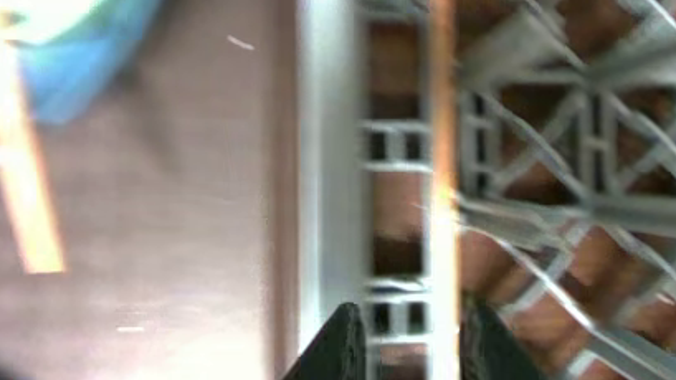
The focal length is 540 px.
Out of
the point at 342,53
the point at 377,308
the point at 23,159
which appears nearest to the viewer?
the point at 342,53

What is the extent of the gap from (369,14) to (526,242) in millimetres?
115

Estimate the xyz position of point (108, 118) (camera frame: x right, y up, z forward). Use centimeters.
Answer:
(-9.1, 2.9, 22.5)

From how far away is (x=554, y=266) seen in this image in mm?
203

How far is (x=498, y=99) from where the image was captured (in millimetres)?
217

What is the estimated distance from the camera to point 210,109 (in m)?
0.224

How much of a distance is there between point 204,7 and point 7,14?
72 millimetres

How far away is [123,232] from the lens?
22.6 cm

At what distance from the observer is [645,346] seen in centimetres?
18.3

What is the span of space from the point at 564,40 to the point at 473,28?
3.8cm

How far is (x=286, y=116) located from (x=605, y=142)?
0.432ft

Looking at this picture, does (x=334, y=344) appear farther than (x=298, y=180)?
No

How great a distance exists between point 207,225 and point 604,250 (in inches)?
6.64

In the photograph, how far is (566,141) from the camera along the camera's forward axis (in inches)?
8.38

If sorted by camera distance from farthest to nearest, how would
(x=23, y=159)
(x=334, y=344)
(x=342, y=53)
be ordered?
(x=23, y=159), (x=342, y=53), (x=334, y=344)

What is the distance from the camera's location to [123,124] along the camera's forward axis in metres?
0.225

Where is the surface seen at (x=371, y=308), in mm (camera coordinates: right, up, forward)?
(14, -46, 214)

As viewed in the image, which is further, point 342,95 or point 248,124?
point 248,124

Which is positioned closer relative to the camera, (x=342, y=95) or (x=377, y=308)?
(x=342, y=95)

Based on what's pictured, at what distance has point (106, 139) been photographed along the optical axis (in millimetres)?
225

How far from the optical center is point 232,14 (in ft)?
0.731

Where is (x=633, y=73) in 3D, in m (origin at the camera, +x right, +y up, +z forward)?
(0.104, 0.041, 0.174)

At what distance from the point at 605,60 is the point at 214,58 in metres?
0.155
